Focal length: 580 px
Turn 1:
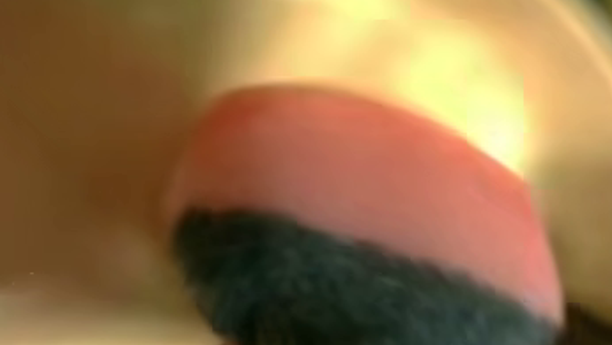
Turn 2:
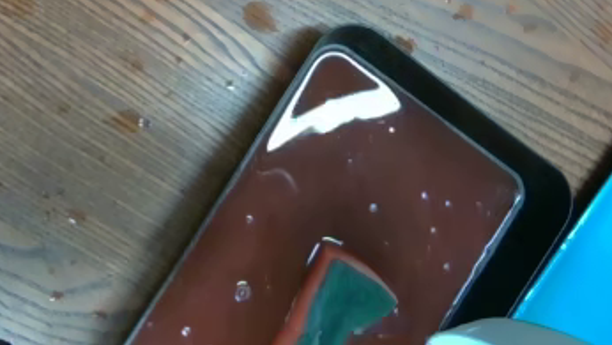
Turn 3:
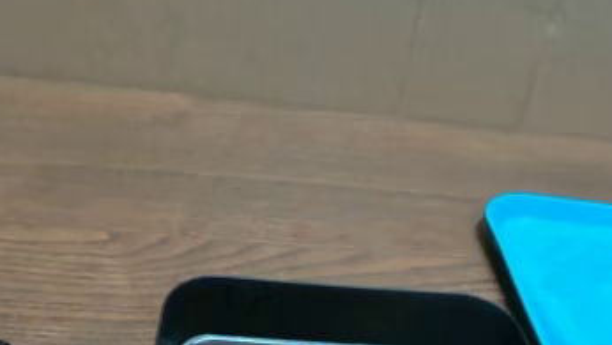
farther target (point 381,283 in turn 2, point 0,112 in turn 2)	Point 381,283 in turn 2
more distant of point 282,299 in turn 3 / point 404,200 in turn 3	Point 404,200 in turn 3
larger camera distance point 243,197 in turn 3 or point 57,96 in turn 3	Point 57,96 in turn 3
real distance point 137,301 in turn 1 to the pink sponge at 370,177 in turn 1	4.5 centimeters
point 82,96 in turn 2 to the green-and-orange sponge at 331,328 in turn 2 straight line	19.6 centimeters
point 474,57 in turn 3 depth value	60.8 centimeters
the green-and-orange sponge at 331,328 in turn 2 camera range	34.6 centimeters
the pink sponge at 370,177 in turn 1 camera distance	9.4 centimeters
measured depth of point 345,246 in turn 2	35.5 centimeters
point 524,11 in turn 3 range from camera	58.7 centimeters
